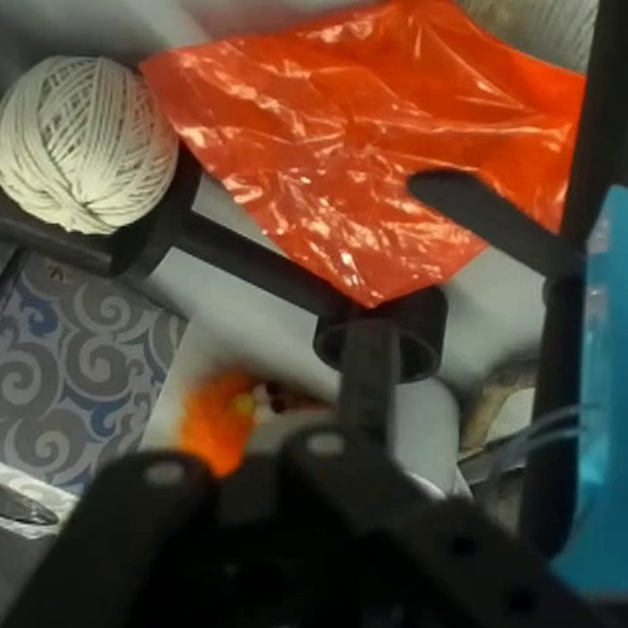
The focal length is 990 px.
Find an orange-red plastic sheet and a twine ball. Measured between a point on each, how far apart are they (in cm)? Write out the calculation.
Orange-red plastic sheet: at (373, 96), depth ≈ 39.8 cm
Twine ball: at (84, 141), depth ≈ 41.6 cm
Gap across the image ≈ 12.3 cm
Depth gap = 41.6 - 39.8 = 1.8 cm
Distance = sqrt(gap across the image^2 + depth gap^2) = sqrt(12.3^2 + 1.8^2) = 12.4 cm
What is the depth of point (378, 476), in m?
0.114
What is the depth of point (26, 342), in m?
0.550
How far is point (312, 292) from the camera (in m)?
0.507
